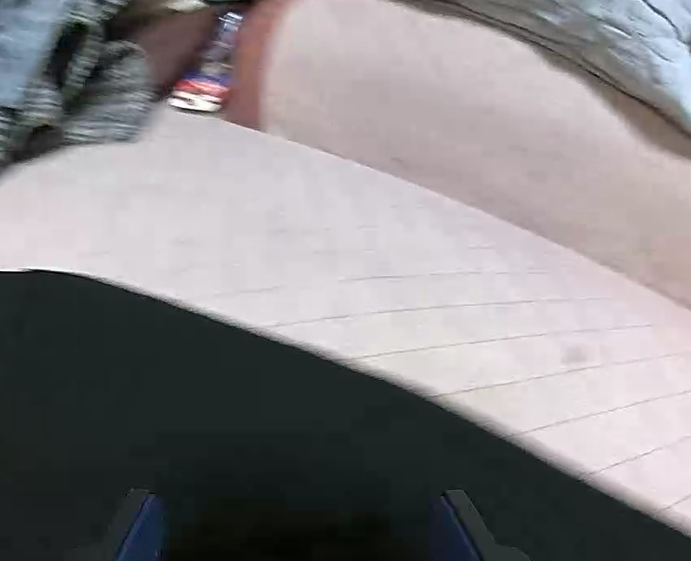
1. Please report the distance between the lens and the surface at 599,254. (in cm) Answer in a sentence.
The camera sees the surface at 599,254 at a depth of 43.8 cm.
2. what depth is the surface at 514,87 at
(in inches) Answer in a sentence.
From the lens, the surface at 514,87 is about 17.5 in away.
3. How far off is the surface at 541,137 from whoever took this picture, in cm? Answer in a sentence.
The range from the camera to the surface at 541,137 is 44.0 cm.
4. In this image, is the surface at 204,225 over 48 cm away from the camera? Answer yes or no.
no
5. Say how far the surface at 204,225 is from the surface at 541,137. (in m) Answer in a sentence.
Going straight from the surface at 204,225 to the surface at 541,137 covers 0.313 m.
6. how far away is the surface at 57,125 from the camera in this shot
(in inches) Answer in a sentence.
Relative to the camera, the surface at 57,125 sits at a depth of 17.8 in.
